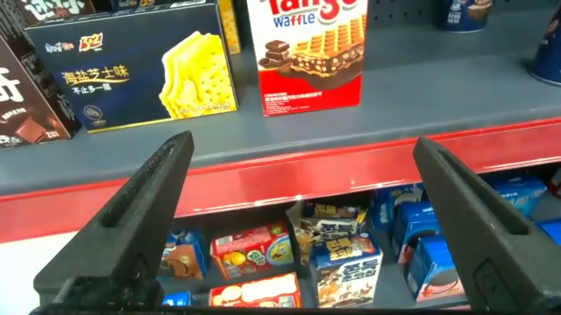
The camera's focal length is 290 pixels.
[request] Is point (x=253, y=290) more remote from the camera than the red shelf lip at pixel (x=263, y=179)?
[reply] Yes.
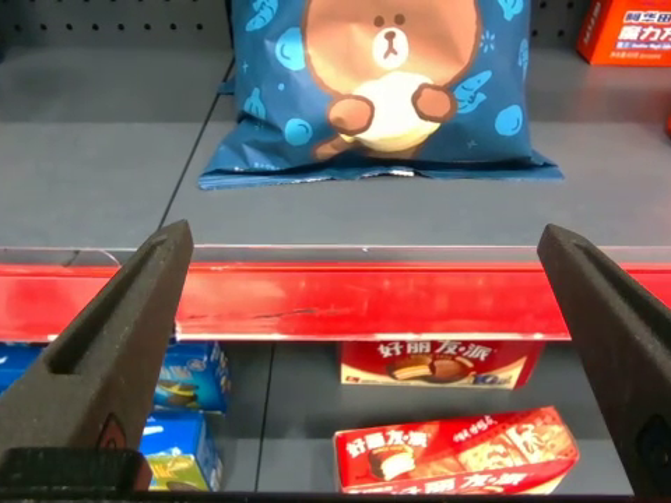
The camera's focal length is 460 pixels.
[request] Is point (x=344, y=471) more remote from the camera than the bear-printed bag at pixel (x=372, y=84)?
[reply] Yes.
